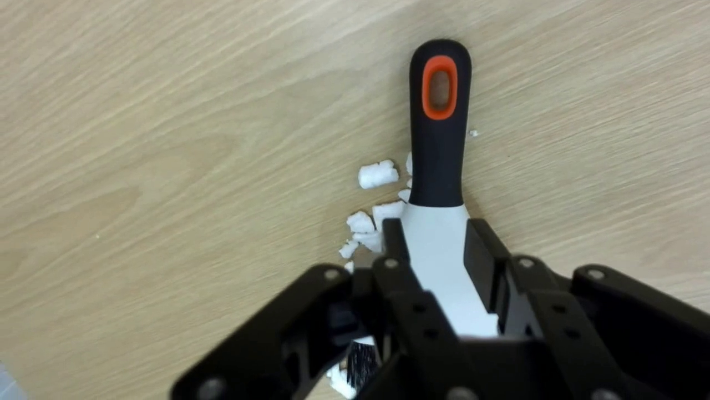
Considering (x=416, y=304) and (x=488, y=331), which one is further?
(x=488, y=331)

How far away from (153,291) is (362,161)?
0.27 m

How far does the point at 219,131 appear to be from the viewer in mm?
319

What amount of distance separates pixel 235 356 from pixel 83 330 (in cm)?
48.9

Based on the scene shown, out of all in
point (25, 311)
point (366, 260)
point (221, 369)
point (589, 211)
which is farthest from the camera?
point (25, 311)

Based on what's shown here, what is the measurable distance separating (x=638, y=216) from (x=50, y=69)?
0.46 metres

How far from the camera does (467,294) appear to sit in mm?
223

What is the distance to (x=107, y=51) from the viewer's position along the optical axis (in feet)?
1.00

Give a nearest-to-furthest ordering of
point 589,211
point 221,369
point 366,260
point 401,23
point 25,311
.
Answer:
point 221,369
point 401,23
point 589,211
point 366,260
point 25,311

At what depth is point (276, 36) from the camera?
0.28 m

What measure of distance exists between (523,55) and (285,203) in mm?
206

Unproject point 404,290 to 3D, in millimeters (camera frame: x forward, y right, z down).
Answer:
(111, 12, 24)

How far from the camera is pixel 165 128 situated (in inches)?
12.91

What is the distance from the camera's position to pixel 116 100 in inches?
12.78

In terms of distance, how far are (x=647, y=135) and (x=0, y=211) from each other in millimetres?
568

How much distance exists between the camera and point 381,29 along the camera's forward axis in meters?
0.27

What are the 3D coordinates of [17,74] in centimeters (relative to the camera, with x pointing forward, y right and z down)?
(33.4, -27.9, -10.3)

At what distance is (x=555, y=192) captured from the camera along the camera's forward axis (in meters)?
0.29

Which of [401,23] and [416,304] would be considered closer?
[416,304]

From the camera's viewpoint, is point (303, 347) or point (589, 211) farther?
point (589, 211)

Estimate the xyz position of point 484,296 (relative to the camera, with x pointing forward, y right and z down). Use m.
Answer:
(0.144, 0.044, 0.034)

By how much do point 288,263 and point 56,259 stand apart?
0.26 m

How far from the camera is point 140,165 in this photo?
13.74 inches
